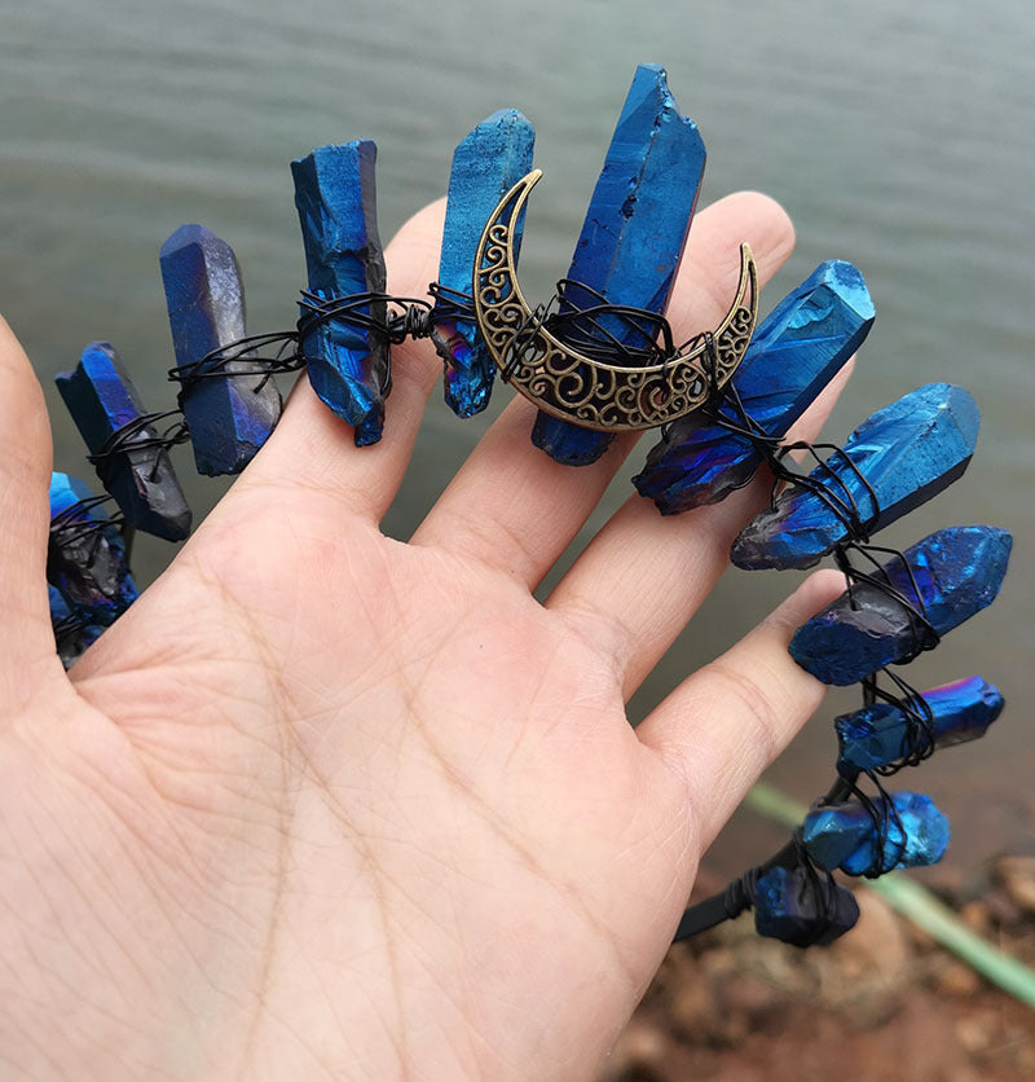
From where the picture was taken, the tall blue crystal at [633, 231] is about 22.3 cm away.
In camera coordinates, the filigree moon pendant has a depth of 22.0 cm.
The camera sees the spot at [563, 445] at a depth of 23.1 cm.
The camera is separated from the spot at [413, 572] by 22.5 cm.
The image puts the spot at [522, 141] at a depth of 22.4 cm.
